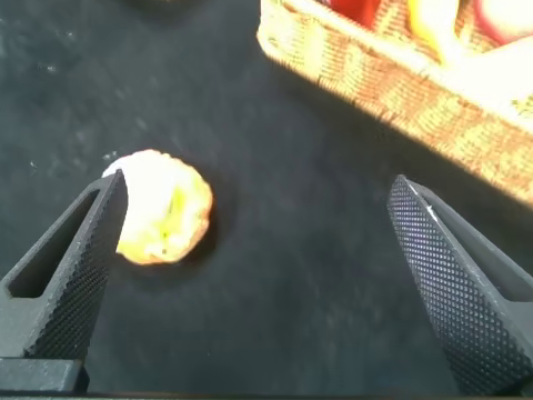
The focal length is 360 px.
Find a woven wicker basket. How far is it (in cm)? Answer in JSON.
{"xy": [520, 146], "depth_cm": 20.7}
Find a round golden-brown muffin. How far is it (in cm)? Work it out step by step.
Pixel: (170, 196)
Edge pixels: (151, 150), (172, 263)
Size in pixels = sqrt((172 - 151)^2 + (263 - 150)^2) = 115 px
Real size: about 7.7 cm
Depth = focal length * real size / size in pixels = 360 * 7.7 / 115 = 24.1 cm
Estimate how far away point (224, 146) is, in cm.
27.8
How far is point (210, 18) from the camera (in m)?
0.310
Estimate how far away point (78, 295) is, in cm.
8.8
